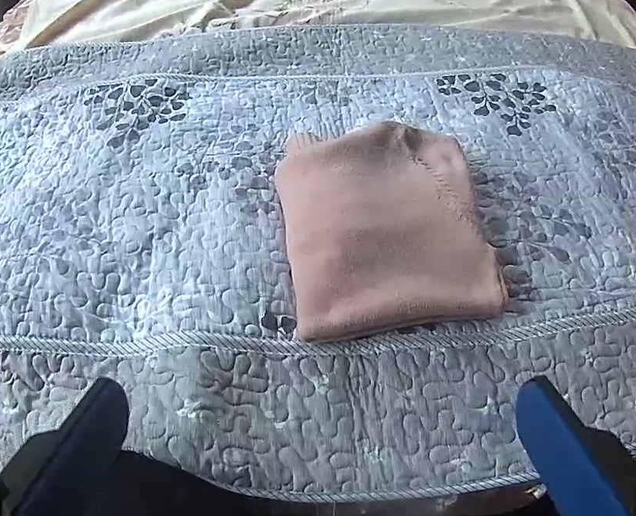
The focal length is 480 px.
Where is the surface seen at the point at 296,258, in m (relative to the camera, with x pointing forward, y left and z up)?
(0.502, 0.022, 0.000)

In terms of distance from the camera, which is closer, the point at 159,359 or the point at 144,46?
the point at 159,359

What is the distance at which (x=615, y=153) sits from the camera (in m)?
0.630

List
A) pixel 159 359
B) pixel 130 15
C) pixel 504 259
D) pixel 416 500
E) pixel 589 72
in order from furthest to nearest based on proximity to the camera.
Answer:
pixel 130 15 → pixel 589 72 → pixel 504 259 → pixel 159 359 → pixel 416 500

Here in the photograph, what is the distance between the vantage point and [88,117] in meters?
0.684

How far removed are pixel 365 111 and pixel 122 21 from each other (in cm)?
58.1

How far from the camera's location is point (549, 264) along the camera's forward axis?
1.733 ft

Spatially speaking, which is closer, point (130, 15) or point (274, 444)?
point (274, 444)

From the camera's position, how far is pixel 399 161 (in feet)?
1.839

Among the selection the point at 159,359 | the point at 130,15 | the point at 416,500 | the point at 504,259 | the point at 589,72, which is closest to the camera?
the point at 416,500

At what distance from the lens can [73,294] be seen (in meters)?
0.490

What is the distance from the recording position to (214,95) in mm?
732

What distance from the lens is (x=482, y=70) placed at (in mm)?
770

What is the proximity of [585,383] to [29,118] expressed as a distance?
0.894 m

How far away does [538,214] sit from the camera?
1.876 ft

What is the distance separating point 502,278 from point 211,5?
0.782m

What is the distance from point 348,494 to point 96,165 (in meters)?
0.539

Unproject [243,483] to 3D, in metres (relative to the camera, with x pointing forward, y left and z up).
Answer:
(0.397, 0.068, -0.205)

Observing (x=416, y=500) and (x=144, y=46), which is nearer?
(x=416, y=500)

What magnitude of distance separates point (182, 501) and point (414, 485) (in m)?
0.215

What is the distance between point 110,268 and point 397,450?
0.371 meters

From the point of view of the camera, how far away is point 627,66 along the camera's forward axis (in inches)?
30.94

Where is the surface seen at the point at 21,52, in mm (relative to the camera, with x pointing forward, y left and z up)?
(778, 614, 423)
